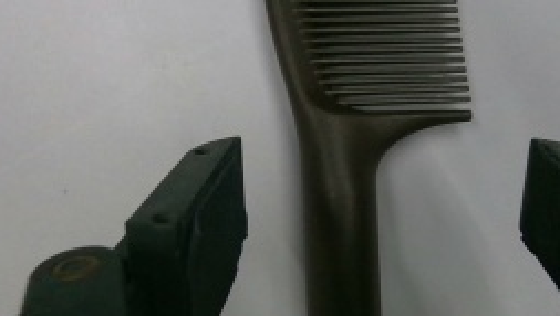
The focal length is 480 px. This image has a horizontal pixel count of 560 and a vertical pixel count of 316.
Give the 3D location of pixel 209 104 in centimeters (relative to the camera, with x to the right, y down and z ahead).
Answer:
(-1.8, -1.4, 13.2)

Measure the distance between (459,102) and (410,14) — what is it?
0.027m

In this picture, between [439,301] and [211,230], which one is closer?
[211,230]

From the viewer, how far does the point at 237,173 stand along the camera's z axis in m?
0.100

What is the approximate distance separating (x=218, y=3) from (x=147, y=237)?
83 millimetres

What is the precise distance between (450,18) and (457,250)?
0.208ft

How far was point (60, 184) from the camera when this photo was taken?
0.137 m

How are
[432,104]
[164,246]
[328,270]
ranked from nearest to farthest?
[164,246]
[328,270]
[432,104]

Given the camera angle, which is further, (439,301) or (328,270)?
(439,301)

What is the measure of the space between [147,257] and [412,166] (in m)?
0.082

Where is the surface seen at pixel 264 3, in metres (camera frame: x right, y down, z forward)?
(-0.004, -0.042, 0.130)

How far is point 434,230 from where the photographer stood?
12.8 cm

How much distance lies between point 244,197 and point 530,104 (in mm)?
82

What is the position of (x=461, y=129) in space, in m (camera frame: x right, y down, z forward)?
(0.050, -0.008, 0.126)

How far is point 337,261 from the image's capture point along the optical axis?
0.097 m

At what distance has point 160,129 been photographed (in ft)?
0.439

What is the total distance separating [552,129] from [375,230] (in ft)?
0.213

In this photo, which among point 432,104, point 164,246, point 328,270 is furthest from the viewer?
point 432,104

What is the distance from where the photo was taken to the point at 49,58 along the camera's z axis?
13.6 cm

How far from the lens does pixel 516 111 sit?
125mm

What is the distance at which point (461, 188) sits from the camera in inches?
4.99

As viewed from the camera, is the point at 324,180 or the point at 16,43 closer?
the point at 324,180

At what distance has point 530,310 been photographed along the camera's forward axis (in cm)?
12.6
